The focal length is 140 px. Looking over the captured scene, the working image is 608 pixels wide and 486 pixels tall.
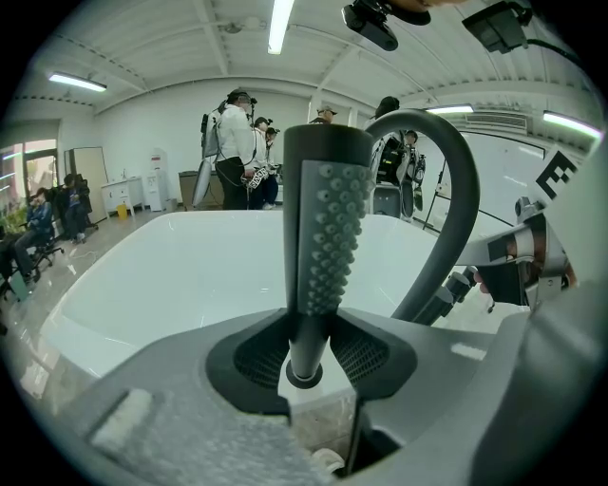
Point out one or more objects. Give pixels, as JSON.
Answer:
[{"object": "round black holder", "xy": [304, 378]}]

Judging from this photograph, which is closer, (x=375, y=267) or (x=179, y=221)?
(x=179, y=221)

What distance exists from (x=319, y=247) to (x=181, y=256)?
2.610 ft

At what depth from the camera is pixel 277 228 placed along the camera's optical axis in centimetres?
71.1

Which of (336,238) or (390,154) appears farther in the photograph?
(390,154)

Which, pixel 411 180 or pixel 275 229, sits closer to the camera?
pixel 275 229

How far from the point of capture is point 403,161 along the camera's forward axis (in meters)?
0.94

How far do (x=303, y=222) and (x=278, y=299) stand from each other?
758 mm

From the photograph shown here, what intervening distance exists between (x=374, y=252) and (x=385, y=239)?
0.386 ft

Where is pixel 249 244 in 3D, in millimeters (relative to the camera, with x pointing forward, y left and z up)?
(687, 288, -20)

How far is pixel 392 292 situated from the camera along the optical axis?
77.6cm

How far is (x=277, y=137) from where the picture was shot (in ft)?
8.74

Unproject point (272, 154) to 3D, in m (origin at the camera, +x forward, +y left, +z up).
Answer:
(2.255, 0.610, 1.511)

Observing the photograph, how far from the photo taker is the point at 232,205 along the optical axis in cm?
122.9

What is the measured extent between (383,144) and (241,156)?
1.09m

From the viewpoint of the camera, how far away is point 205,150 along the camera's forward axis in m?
0.93

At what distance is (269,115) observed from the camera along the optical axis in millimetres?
2371

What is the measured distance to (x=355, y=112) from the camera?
2634 millimetres
